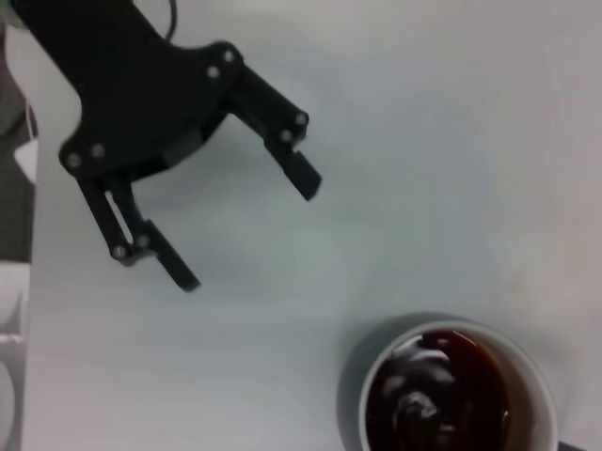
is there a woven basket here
no
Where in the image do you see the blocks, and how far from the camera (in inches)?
I don't see any blocks in this image.
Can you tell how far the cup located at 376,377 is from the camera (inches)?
11.8 inches
